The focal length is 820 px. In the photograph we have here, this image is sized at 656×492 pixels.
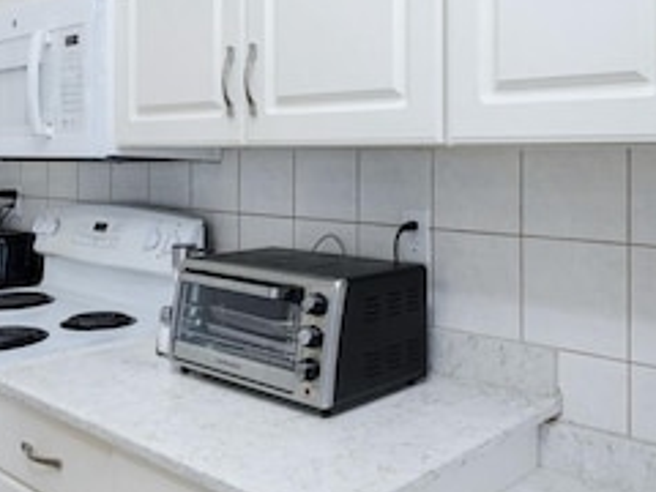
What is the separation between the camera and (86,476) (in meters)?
1.40

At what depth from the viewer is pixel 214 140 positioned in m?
1.57

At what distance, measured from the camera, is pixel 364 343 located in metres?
1.42

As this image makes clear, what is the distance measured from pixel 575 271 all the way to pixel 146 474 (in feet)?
2.55

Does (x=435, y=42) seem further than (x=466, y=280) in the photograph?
No

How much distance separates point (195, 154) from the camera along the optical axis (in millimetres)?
1998

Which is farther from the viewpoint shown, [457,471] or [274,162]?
[274,162]

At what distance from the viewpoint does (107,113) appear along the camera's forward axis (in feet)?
5.88

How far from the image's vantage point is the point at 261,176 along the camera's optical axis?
6.40ft

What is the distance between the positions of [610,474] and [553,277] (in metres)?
0.33

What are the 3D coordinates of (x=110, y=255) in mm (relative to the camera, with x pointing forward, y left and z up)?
(2200, 581, -19)

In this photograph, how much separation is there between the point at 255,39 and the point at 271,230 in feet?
1.92

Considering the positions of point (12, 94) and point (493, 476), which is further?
point (12, 94)

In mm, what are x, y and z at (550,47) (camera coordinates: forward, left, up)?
(1051, -292, 262)

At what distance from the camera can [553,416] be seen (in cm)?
145

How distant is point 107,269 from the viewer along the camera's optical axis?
2.26m

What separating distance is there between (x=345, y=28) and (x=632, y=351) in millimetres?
706

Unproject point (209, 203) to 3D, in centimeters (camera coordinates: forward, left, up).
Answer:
(211, 31, 11)

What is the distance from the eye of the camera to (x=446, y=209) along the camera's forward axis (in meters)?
1.58

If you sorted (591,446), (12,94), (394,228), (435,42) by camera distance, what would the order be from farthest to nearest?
(12,94) > (394,228) > (591,446) > (435,42)

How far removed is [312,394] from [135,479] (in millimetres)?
305

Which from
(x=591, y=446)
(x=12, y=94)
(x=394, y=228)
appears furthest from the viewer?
(x=12, y=94)

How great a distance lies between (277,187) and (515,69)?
2.98 ft
